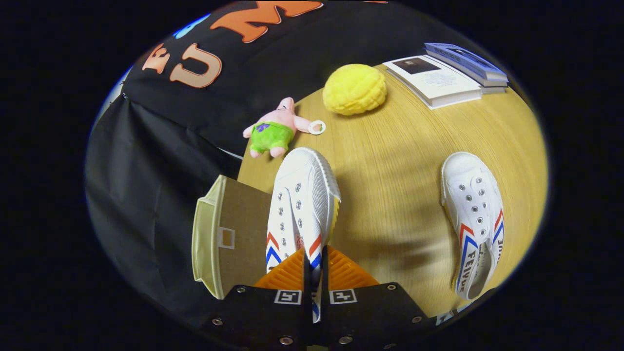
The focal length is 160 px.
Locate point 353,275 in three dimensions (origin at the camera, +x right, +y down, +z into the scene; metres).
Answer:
(0.024, 0.070, 0.086)

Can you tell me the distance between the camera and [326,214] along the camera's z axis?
132 mm

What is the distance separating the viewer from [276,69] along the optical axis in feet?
1.725

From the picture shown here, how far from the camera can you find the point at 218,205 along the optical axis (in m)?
0.221

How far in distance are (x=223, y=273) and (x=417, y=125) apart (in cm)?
43.6

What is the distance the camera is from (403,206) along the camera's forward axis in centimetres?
20.9

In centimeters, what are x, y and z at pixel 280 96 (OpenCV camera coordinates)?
(-18.3, -49.8, 68.7)

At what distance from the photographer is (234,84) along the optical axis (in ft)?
1.911

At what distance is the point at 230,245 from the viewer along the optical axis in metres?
0.208

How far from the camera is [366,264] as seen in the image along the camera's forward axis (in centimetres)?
21.1

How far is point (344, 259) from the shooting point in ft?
0.361

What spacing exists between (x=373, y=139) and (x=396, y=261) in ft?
0.821

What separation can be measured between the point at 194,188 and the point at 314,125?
872mm

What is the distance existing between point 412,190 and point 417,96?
0.247m

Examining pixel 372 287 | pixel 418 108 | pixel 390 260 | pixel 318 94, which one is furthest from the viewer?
pixel 318 94

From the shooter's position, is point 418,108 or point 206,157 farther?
point 206,157

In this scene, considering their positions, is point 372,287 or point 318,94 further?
point 318,94
